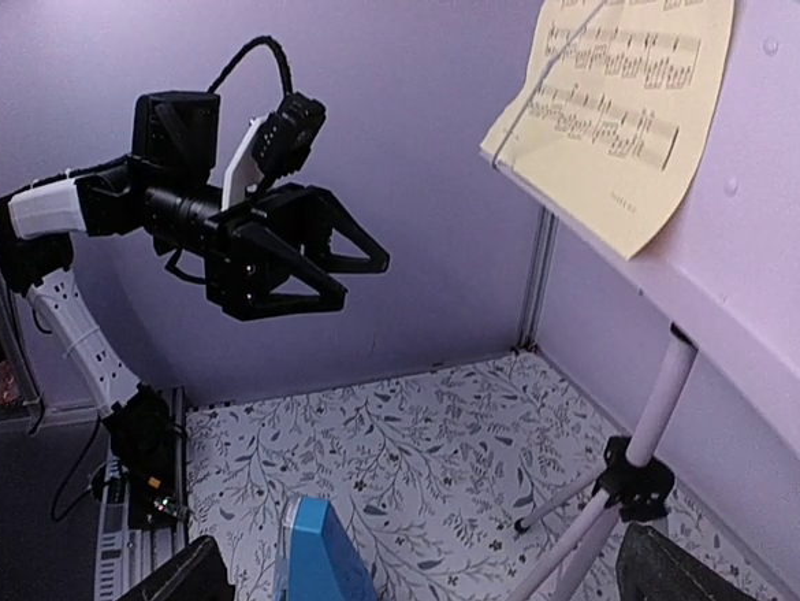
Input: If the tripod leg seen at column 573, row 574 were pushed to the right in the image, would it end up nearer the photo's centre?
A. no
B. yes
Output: A
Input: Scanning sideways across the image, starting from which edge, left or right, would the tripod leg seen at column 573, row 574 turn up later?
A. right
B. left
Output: B
